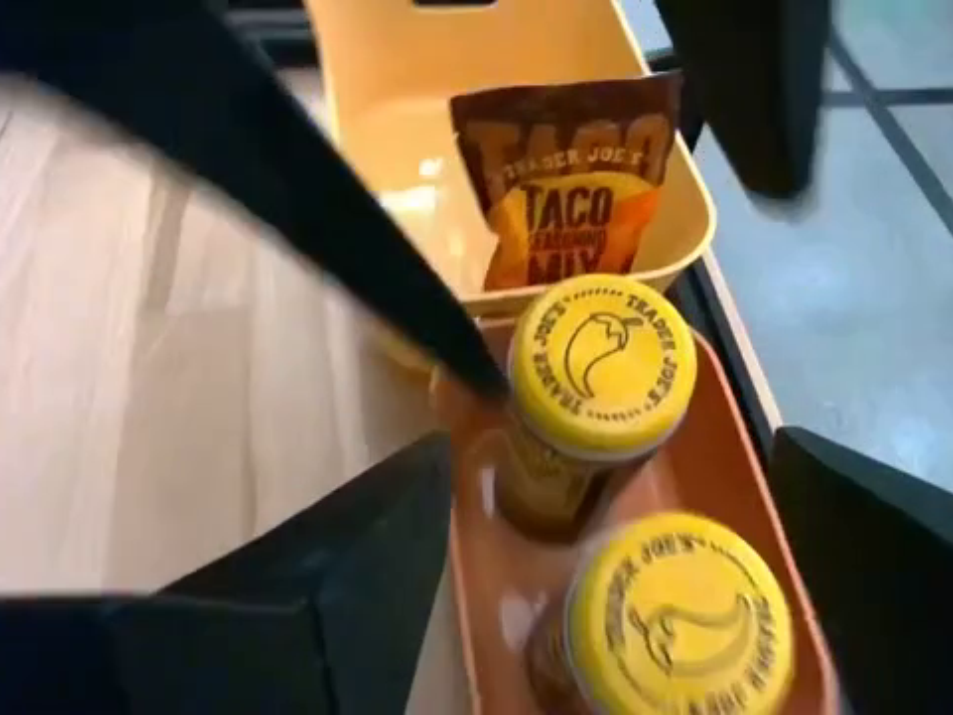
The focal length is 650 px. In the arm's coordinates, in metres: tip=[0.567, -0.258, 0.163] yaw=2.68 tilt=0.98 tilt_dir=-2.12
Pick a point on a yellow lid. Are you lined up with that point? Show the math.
Yellow lid: at (680, 628)
Spot straight below the gripper: (527, 642)
Error right in the picture ≈ 0.022 m
Error up in the picture ≈ -0.017 m (measured parallel to the ground, though from here the point appears above the landing spot)
Picture right, in the arm's axes = (cos(yaw), sin(yaw)) = (cos(2.68), sin(2.68)) = (-0.895, 0.445)
Picture up, in the arm's axes = (-sin(yaw), cos(yaw)) = (-0.445, -0.895)
Move = error right × picture right + error up × picture up = 0.022 × (-0.895, 0.445) + (-0.017) × (-0.445, -0.895) = (-0.012, 0.025) m
New position = tip + move = (0.567, -0.258) + (-0.012, 0.025) = (0.555, -0.233) m
Distance to move = √((-0.012)² + 0.025²) = 0.028 m
Lined up (within 0.02 m)? 0.028 ≥ 0.02, so no
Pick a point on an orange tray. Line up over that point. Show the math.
Orange tray: at (513, 572)
Spot straight below the gripper: (527, 642)
Error right in the picture ≈ -0.005 m
Error up in the picture ≈ 0.023 m
Picture right, in the arm's axes = (cos(yaw), sin(yaw)) = (cos(2.68), sin(2.68)) = (-0.895, 0.445)
Picture up, in the arm's axes = (-sin(yaw), cos(yaw)) = (-0.445, -0.895)
Move = error right × picture right + error up × picture up = -0.005 × (-0.895, 0.445) + 0.023 × (-0.445, -0.895) = (-0.006, -0.023) m
New position = tip + move = (0.567, -0.258) + (-0.006, -0.023) = (0.561, -0.281) m
Distance to move = √((-0.006)² + (-0.023)²) = 0.024 m
Lined up to begin with (within 0.02 m)? 0.024 ≥ 0.02, so no
